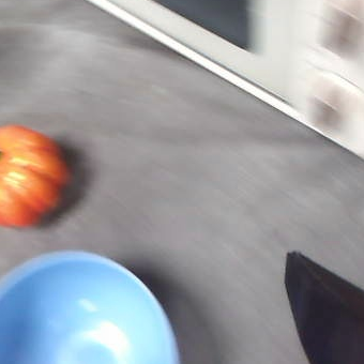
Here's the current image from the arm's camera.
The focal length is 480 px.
[INFO] sideways offset of the bowl seen at x=67, y=331 from fingertips: left by 4.3 centimeters
[INFO] fingertips to the bowl seen at x=67, y=331 along approach axis: 17.5 centimeters
[INFO] distance from fingertips to the pumpkin seen at x=10, y=173: 26.2 centimeters
[INFO] wrist frame vert delta from the gripper axis to the bowl seen at x=67, y=331: down by 17.4 centimeters
